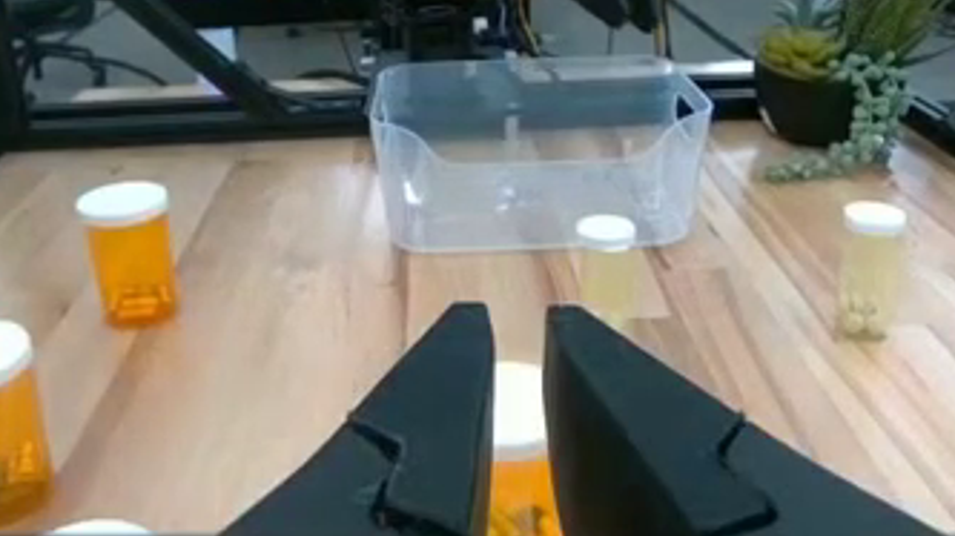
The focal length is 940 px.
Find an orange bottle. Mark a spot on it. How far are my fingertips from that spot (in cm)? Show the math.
Where the fingertips would meet: at (528, 343), depth ~ 10.9 cm
Orange bottle: at (121, 213), depth ~ 46.3 cm
Ahead = object depth - fingertip depth = 46.3 - 10.9 = 35.4 cm
Right of the fingertips ~ -16.7 cm
Down from the fingertips ~ -0.4 cm
Total distance = sqrt(ahead**2 + right**2 + down**2) = sqrt(35.4**2 + (-16.7)**2 + (-0.4)**2) = 39.1 cm
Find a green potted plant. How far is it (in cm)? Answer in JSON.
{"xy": [887, 12], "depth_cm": 65.2}
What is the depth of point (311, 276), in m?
0.53
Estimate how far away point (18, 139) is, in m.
0.75
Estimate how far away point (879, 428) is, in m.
0.38
